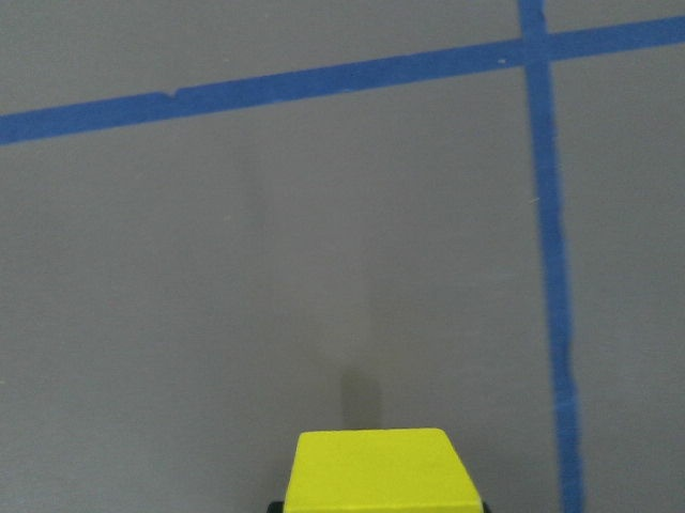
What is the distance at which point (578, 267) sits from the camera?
19.3 centimetres

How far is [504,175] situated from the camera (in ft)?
0.61

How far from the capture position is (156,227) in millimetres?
181

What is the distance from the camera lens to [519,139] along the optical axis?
0.19 meters

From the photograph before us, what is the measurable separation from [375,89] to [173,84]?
0.07 m

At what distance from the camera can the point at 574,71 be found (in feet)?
0.61

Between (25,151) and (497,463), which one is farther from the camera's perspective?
(497,463)

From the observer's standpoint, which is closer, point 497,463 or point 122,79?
point 122,79

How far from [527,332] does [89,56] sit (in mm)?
190

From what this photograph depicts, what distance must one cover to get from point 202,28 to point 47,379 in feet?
0.46

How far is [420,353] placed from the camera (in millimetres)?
191

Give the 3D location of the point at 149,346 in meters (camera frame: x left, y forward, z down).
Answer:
(0.072, 0.184, 0.033)

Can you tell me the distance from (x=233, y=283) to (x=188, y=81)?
0.07 meters

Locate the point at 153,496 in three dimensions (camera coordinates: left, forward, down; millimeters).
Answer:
(72, 190, 91)

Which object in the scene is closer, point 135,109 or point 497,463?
point 135,109

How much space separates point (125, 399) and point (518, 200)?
0.543 feet

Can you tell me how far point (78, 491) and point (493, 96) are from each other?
0.22 m

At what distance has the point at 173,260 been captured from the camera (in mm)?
182

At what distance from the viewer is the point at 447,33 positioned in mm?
181

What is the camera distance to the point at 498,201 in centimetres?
18.8

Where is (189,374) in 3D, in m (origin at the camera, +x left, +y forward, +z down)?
(0.057, 0.186, 0.044)
